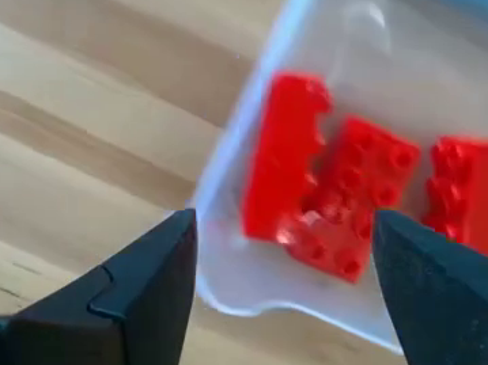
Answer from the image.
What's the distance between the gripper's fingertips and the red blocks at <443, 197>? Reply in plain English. Around 10 cm, I'd say.
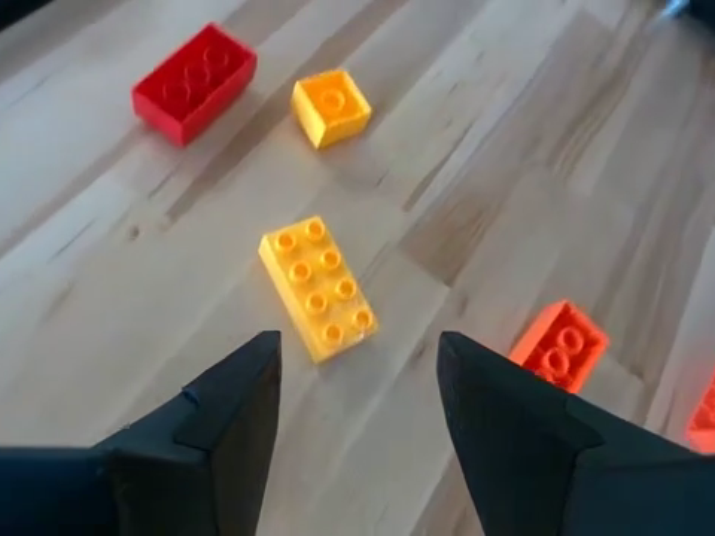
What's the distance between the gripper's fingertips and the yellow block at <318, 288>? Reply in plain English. Around 12 cm, I'd say.
